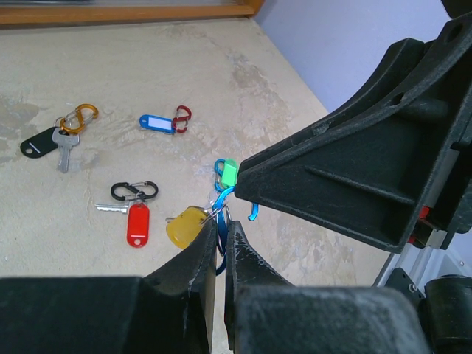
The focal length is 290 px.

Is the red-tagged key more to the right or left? left
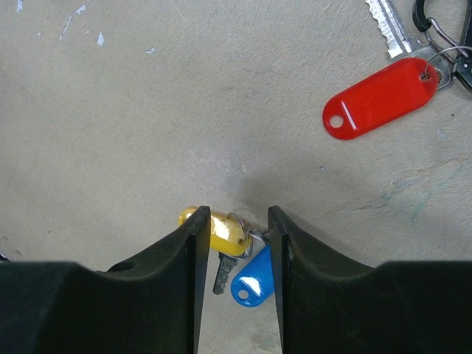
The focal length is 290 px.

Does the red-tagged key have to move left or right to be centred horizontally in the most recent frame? left
